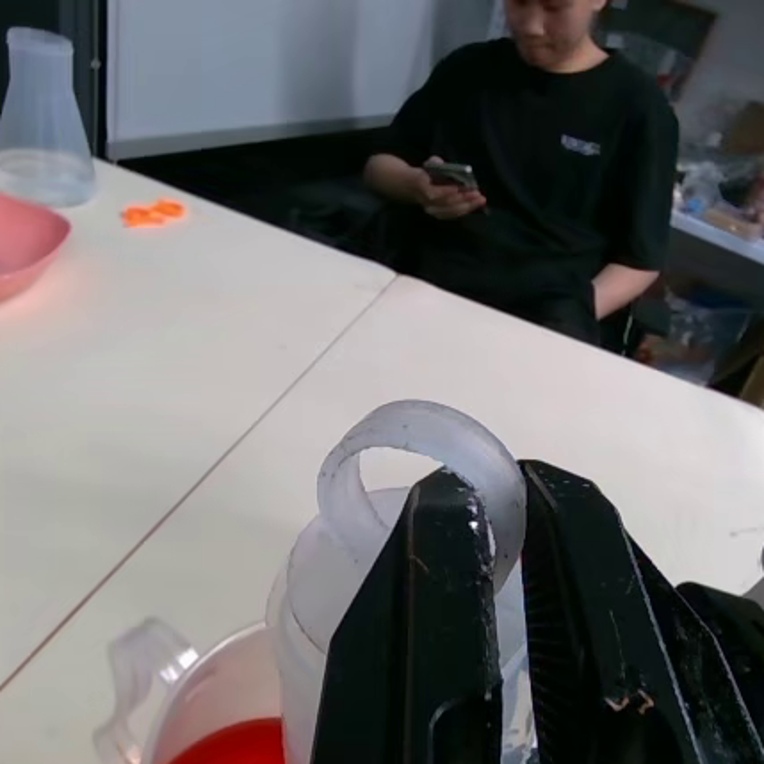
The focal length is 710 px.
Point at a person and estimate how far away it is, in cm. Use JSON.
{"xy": [547, 159], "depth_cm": 116.0}
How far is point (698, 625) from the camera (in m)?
0.07
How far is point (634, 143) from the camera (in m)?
1.14
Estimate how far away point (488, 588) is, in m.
0.07
